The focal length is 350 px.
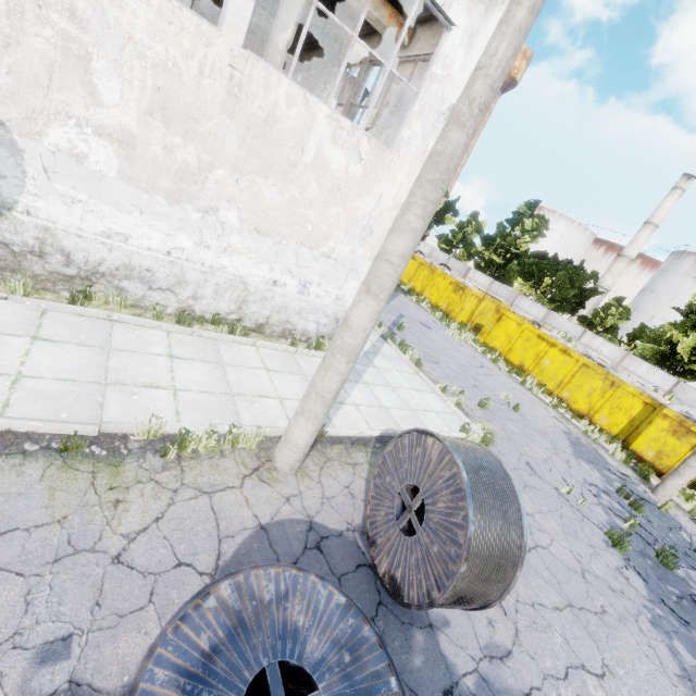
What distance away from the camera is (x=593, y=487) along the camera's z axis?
10531mm

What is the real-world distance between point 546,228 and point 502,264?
15.9 feet

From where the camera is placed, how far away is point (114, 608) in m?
3.18

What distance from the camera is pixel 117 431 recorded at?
15.6 ft

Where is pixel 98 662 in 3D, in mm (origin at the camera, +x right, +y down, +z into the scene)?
(-2041, 2574, 2846)

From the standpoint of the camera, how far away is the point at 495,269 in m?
34.5

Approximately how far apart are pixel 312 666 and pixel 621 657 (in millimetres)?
5731

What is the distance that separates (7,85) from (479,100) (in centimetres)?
669

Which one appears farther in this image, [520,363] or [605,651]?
[520,363]

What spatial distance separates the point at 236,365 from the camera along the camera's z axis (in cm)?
749

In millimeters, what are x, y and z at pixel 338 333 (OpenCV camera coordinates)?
(-127, -202, 4781)

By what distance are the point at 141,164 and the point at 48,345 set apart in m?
3.52

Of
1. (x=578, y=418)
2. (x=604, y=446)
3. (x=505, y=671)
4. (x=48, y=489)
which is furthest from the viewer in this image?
(x=578, y=418)

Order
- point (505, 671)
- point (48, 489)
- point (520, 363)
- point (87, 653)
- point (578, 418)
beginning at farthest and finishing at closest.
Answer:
point (520, 363) → point (578, 418) → point (505, 671) → point (48, 489) → point (87, 653)

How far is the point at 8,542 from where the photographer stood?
3.24 m

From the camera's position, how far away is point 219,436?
5539 mm

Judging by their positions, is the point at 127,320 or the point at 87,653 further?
the point at 127,320

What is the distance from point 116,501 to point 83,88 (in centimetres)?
622

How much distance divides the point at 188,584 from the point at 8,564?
5.11 feet

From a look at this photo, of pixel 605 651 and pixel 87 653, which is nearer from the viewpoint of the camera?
pixel 87 653

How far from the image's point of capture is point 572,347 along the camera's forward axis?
1923cm

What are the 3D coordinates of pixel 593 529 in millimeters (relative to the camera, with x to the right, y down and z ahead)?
(5951, 4394, 8445)

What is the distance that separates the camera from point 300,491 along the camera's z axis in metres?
5.34
